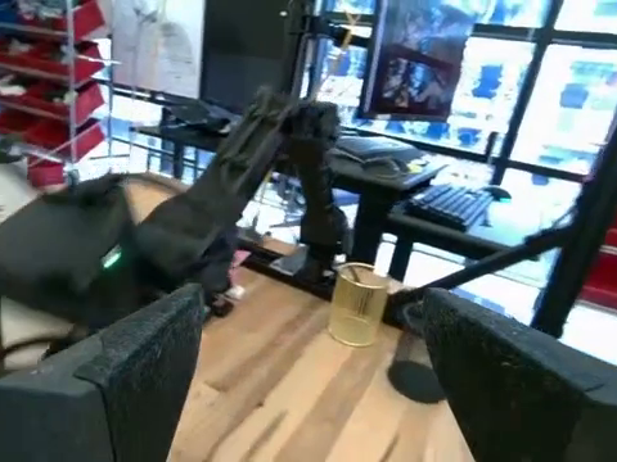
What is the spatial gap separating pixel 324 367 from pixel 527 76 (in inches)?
116.18

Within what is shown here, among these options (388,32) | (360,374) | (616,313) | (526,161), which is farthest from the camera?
(526,161)

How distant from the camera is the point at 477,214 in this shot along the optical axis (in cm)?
112.9

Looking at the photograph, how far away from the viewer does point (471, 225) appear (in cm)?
106.8

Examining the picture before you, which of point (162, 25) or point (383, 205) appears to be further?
point (162, 25)

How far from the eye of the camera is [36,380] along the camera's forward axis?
0.189ft

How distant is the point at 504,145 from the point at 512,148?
53 millimetres

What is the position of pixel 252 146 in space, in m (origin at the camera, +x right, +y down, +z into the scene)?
(-0.053, -0.079, 0.388)

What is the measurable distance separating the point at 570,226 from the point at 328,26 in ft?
2.950

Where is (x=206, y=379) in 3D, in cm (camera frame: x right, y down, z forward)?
(-12.7, 18.3, 50.3)

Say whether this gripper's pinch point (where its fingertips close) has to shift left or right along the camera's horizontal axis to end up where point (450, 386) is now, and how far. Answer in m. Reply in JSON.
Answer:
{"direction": "right", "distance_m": 0.029}

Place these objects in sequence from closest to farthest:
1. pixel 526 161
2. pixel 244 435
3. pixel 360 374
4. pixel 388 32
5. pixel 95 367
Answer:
pixel 95 367, pixel 244 435, pixel 360 374, pixel 388 32, pixel 526 161

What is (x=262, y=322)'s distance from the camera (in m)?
0.646

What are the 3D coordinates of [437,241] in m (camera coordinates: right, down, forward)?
(0.306, 0.026, 1.018)

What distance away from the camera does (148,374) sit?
0.223 feet

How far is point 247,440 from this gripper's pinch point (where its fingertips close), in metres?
0.385

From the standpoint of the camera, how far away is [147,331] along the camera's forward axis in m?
0.076

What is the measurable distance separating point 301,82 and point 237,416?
39.58 inches

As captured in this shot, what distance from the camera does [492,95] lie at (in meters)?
2.969

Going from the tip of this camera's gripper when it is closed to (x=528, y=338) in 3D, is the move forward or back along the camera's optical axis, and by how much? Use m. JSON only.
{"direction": "back", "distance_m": 0.034}

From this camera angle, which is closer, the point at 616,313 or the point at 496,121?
the point at 616,313

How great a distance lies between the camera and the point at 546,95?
2840mm

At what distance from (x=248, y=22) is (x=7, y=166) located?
3170 millimetres

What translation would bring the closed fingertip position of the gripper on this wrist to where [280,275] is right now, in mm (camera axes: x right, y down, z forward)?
(-55, 64, 673)

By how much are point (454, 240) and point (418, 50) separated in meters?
0.550

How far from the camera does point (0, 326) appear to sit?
405 mm

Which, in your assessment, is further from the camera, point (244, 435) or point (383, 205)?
point (383, 205)
